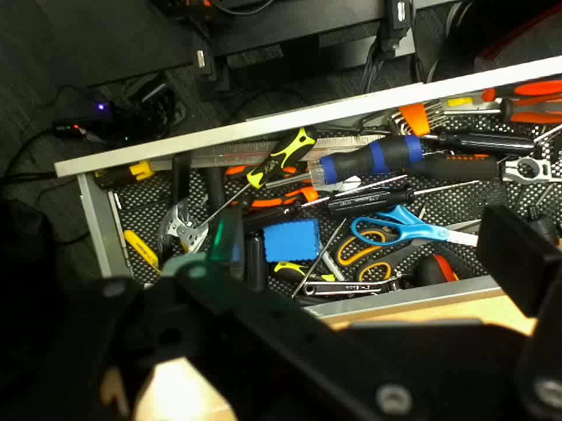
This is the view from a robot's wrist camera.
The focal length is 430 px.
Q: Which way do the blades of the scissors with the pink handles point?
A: Right; the handles are blue, not pink
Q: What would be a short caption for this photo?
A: Open drawer full of hand tools
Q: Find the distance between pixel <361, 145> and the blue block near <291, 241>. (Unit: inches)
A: About 6.0 inches apart.
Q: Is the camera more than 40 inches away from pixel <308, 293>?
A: No.
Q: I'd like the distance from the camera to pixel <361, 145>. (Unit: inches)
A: About 21.1 inches.
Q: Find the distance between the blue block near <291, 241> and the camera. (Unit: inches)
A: Its depth is about 22.3 inches.
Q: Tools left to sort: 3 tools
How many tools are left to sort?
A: 3 tools
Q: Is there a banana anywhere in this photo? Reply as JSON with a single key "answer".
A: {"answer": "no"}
